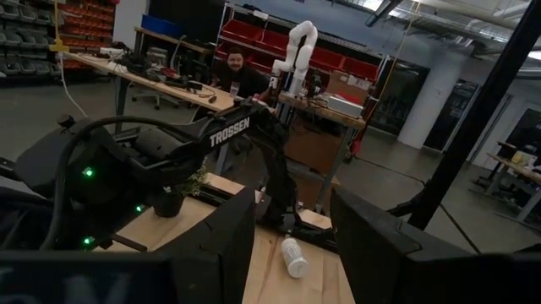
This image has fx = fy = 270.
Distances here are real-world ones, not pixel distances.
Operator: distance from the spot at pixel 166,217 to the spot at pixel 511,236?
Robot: 4796 millimeters.
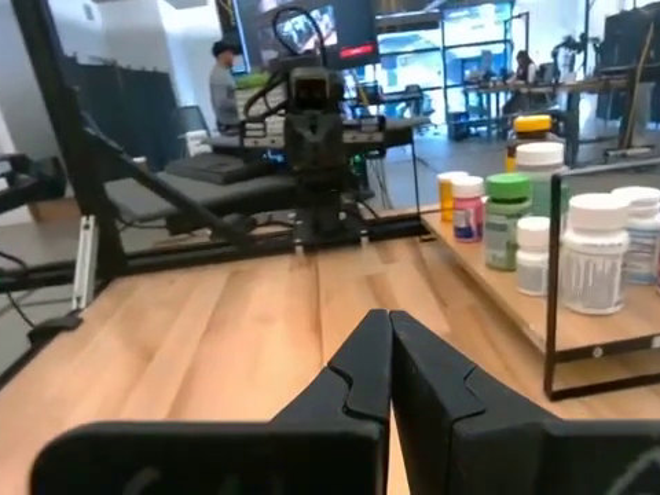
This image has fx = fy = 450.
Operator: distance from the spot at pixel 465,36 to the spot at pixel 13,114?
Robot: 4659 millimeters.
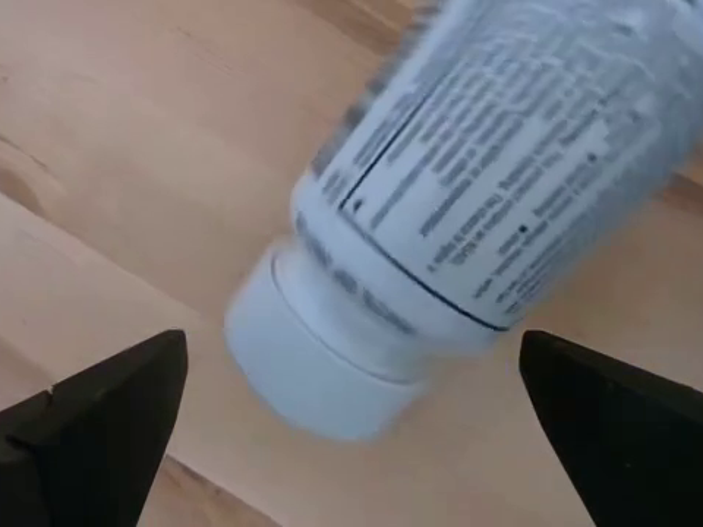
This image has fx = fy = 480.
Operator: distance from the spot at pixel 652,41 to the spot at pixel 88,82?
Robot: 127 millimeters.
